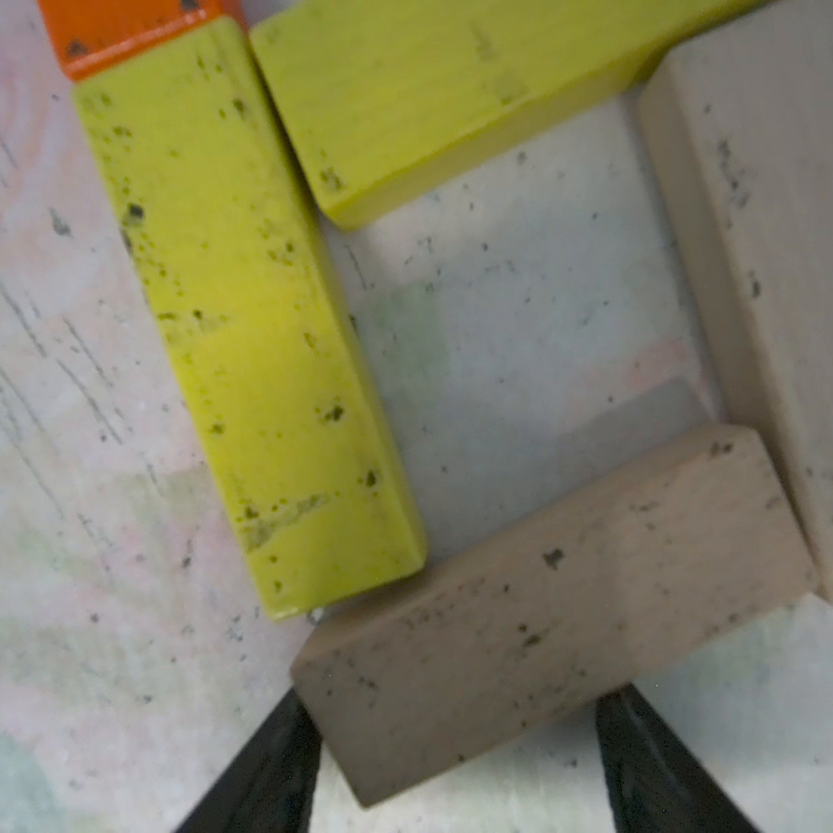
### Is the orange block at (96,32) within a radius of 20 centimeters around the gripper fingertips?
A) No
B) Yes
B) Yes

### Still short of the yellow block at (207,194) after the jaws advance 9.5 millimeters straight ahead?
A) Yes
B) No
A) Yes

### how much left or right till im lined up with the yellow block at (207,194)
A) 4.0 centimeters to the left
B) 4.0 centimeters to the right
A) 4.0 centimeters to the left

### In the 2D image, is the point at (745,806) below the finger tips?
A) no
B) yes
B) yes

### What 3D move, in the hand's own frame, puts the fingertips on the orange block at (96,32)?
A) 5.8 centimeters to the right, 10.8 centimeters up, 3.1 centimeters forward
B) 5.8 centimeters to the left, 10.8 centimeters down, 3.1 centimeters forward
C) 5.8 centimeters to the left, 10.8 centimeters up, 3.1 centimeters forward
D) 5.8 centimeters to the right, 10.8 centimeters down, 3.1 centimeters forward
C) 5.8 centimeters to the left, 10.8 centimeters up, 3.1 centimeters forward

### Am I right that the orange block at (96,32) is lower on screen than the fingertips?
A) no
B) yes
A) no

